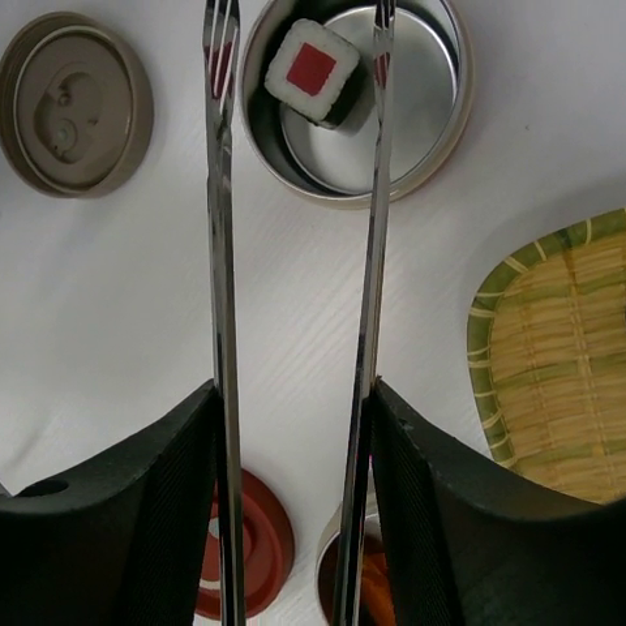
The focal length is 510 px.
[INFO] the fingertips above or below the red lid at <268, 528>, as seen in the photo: above
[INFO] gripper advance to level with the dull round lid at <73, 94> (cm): 25.5
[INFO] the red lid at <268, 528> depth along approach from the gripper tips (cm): 3.0
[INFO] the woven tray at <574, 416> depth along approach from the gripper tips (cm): 5.4
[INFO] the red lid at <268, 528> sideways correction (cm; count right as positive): -2.2
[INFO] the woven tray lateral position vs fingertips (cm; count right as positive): +14.8
